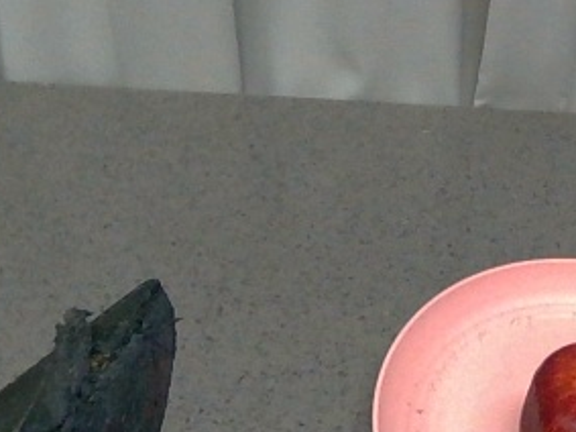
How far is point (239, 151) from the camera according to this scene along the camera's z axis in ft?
2.13

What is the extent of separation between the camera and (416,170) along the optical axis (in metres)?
0.61

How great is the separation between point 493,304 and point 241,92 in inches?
13.60

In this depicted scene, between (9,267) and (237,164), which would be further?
(237,164)

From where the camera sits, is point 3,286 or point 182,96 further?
point 182,96

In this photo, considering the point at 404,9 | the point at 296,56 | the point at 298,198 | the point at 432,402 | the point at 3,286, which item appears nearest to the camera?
the point at 432,402

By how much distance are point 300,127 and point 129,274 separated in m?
0.20

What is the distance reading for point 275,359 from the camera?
473 millimetres

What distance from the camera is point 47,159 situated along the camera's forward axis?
2.138 ft

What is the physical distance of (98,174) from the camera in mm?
633

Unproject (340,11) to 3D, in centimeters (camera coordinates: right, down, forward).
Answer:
(4.4, -16.8, 66.2)

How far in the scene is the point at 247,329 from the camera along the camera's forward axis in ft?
1.62

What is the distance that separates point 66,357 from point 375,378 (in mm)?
384

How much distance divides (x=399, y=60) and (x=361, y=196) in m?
0.15

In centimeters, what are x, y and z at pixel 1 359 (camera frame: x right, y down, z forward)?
(-15.7, 7.9, 49.2)

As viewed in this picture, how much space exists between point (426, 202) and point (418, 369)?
175 mm

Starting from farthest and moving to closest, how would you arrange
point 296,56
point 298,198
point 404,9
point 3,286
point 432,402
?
1. point 296,56
2. point 404,9
3. point 298,198
4. point 3,286
5. point 432,402

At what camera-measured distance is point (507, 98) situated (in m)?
0.68

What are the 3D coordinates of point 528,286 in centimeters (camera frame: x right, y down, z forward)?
(14.3, 4.2, 47.3)

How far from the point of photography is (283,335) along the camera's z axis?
488mm

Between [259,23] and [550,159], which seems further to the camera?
[259,23]

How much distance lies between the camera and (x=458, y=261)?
0.53 meters

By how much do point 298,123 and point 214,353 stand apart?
0.26m
